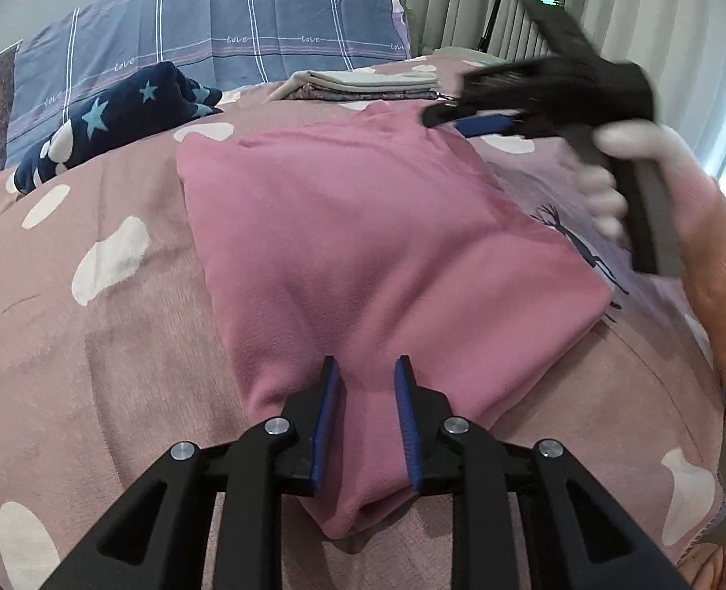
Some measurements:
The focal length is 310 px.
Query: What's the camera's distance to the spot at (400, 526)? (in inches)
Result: Approx. 3.2 in.
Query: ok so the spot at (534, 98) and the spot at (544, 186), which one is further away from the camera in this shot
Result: The spot at (544, 186).
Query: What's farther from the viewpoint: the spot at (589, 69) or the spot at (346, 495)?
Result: The spot at (589, 69).
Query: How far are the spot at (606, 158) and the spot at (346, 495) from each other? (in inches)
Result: Approx. 8.5 in.
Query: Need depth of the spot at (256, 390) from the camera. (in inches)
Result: Approx. 3.9 in.
